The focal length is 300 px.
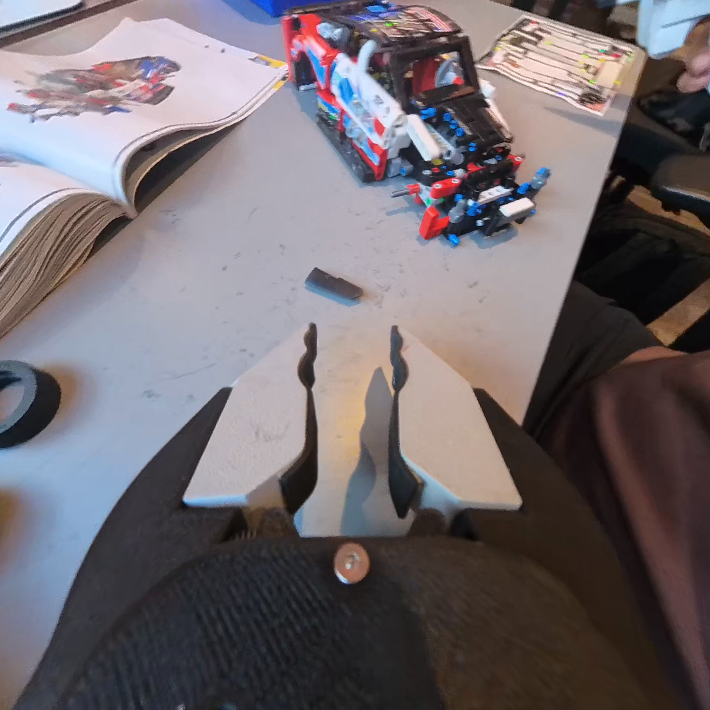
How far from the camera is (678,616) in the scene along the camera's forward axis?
5.83 inches

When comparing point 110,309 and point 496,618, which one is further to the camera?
point 110,309

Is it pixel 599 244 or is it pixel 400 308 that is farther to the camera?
pixel 599 244

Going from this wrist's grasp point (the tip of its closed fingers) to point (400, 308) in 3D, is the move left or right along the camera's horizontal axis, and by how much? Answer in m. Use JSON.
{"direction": "right", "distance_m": 0.031}

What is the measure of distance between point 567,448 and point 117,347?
1.050ft

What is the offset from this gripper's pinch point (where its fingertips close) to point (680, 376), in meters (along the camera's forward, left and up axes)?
(0.052, -0.224, -0.030)

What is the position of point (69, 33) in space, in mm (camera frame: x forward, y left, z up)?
(323, 309, 349)

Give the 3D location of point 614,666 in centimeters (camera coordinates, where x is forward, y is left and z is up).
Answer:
(4.1, -3.5, -4.3)

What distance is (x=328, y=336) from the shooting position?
0.187 m

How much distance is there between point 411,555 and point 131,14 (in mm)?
597

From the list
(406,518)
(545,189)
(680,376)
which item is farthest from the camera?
(545,189)

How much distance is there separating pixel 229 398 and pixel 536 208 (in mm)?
288

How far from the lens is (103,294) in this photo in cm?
18.8

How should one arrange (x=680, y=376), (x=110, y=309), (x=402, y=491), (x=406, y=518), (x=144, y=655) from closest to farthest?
(x=144, y=655)
(x=402, y=491)
(x=406, y=518)
(x=110, y=309)
(x=680, y=376)

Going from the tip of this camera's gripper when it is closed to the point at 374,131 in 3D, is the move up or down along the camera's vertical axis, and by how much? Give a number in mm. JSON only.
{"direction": "up", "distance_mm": 156}

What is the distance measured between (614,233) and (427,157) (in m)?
0.683

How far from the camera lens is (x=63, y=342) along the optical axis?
6.77 inches

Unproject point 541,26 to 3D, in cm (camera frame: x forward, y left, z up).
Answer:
(42.1, -26.4, 46.5)

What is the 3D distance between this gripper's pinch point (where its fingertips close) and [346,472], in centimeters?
7.6

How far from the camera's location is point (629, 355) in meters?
0.293

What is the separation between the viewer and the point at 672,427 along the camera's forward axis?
0.602 feet

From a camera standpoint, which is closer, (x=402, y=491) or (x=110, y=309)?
(x=402, y=491)

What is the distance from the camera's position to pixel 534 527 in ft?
0.192

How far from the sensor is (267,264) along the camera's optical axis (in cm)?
20.8

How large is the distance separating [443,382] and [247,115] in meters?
0.326

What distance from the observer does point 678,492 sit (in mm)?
164

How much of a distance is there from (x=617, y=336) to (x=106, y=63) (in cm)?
58.3
